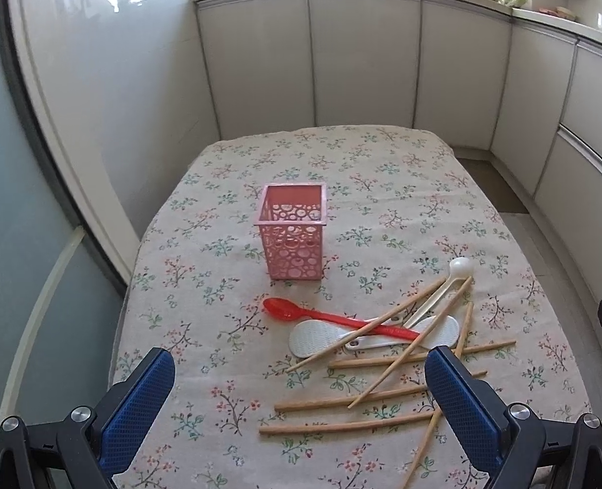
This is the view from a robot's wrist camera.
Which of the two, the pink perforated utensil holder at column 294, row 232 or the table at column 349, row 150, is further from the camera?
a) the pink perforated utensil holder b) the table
b
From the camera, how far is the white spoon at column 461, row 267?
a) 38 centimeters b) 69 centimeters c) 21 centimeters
a
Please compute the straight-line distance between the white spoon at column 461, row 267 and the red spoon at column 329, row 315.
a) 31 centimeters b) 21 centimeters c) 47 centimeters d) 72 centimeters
b
